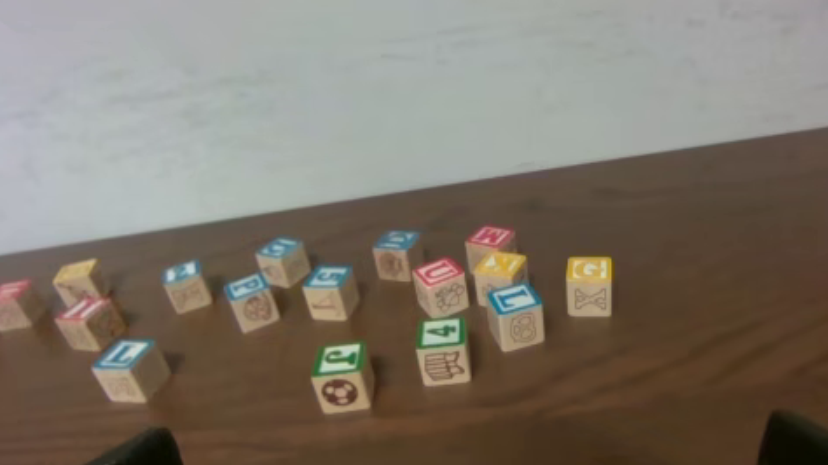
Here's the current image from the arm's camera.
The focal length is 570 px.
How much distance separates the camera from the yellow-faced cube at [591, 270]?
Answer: around 38.9 cm
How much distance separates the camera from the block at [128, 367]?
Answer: around 36.2 cm
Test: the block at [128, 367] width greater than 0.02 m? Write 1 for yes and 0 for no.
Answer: 1
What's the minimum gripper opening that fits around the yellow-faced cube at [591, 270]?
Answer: around 3.0 cm
